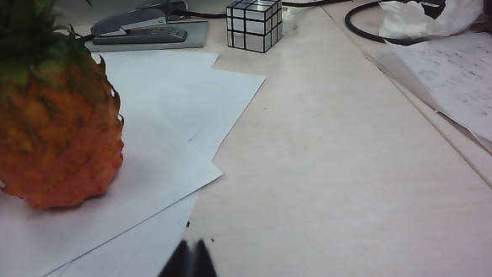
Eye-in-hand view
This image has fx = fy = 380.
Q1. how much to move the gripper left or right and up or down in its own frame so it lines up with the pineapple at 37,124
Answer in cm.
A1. left by 11.5 cm, down by 6.2 cm

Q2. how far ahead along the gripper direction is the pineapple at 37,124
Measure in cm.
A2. 13.6 cm

